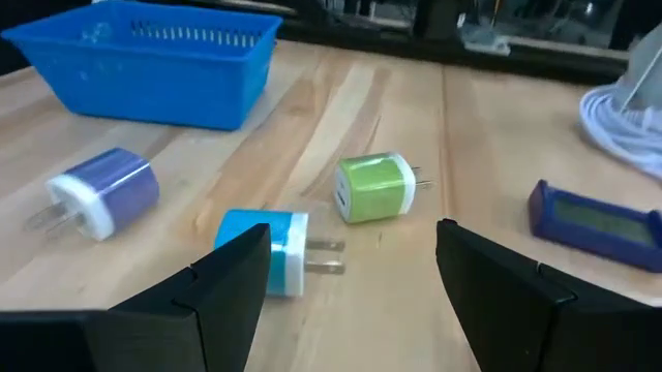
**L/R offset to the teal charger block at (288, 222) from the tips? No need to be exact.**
3 cm to the left.

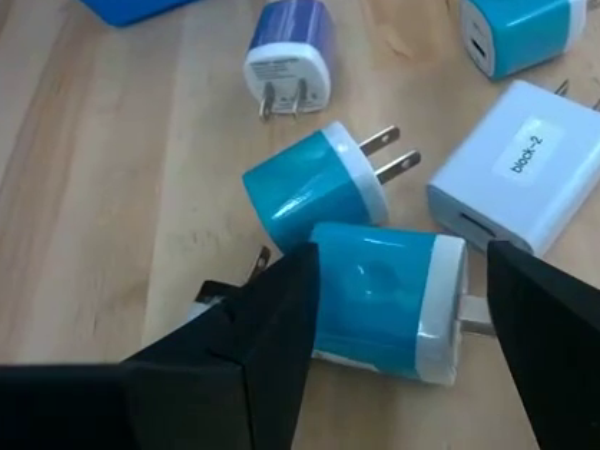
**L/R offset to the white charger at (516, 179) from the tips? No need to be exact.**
3 cm to the right.

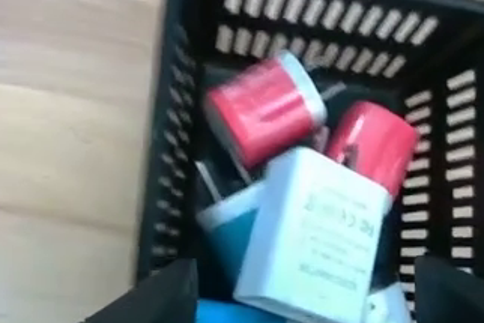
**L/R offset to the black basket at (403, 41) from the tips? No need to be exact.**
4 cm to the right.

